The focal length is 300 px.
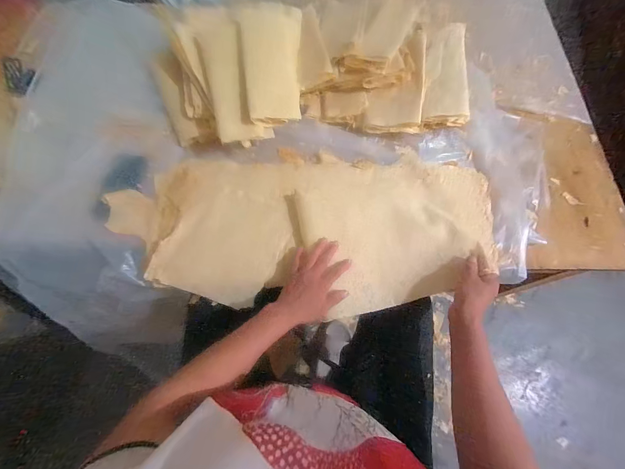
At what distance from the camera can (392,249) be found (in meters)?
0.601

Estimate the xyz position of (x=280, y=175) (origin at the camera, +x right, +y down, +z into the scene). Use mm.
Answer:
(-73, -135, 689)

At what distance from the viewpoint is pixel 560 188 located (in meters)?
0.683

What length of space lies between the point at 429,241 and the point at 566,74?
25.68 inches

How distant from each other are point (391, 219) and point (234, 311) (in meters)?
0.373

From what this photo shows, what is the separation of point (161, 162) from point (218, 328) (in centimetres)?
41.0

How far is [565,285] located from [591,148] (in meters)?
0.524

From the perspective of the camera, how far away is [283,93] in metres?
0.675

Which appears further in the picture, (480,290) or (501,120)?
(501,120)

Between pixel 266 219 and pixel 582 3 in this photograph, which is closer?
pixel 266 219

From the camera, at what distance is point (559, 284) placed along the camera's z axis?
1025 mm

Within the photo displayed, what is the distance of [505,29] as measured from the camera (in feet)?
2.789

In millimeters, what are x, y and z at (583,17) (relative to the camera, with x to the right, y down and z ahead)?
(1188, -950, 1312)

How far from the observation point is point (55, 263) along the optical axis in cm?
66.6

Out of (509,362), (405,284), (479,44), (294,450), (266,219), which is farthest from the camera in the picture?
(509,362)

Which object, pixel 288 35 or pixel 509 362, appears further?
pixel 509 362

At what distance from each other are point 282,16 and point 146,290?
0.724m

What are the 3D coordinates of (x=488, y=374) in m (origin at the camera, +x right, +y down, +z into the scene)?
(0.252, 0.200, 0.428)

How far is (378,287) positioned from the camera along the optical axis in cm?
57.6

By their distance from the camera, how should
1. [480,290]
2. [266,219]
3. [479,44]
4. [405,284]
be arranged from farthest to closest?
[479,44]
[266,219]
[405,284]
[480,290]

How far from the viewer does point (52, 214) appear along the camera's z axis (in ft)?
2.121

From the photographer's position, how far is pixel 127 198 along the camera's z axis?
2.159 feet

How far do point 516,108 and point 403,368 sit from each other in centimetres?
71.2
